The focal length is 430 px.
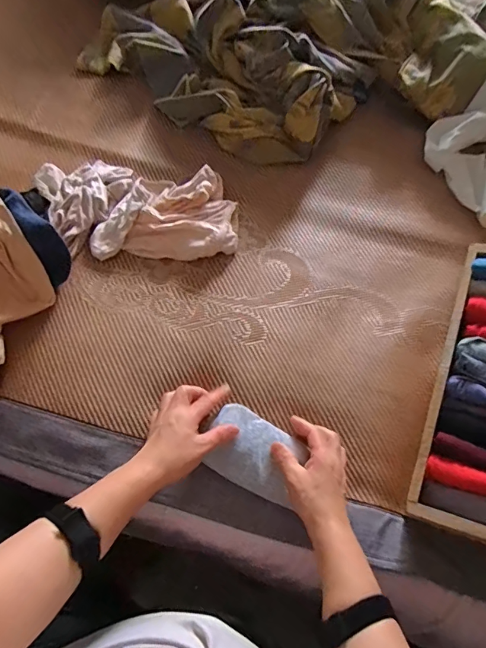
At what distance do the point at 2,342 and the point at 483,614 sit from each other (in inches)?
26.44

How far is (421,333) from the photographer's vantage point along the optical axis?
61.4 cm

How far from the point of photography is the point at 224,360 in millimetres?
587

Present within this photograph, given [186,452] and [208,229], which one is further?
[208,229]

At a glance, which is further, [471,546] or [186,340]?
[186,340]

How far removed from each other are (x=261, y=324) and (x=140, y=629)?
38.6 centimetres

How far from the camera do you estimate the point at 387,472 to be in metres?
0.527

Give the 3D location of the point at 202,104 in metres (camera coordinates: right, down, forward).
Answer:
(-0.068, -0.371, 0.762)

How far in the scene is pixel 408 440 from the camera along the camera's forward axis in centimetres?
54.1

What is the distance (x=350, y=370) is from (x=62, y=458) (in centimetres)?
39.6

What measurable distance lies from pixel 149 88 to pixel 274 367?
1.870ft

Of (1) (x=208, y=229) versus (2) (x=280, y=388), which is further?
(1) (x=208, y=229)

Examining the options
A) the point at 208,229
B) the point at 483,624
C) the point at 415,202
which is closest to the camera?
the point at 483,624

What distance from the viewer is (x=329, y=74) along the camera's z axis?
28.79 inches

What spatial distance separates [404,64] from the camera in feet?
2.544

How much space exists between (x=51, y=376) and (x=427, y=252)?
58.1 centimetres

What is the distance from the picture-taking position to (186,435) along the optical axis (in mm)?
474

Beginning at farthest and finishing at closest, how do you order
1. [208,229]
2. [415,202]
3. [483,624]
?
1. [415,202]
2. [208,229]
3. [483,624]

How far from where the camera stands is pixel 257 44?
75.8 cm

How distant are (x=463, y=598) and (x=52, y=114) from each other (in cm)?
96.1

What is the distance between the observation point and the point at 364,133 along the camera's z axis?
791 millimetres

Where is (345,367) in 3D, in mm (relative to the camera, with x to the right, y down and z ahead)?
(144, 64, 590)

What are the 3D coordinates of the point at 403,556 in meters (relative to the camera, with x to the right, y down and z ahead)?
(0.192, 0.280, 0.485)
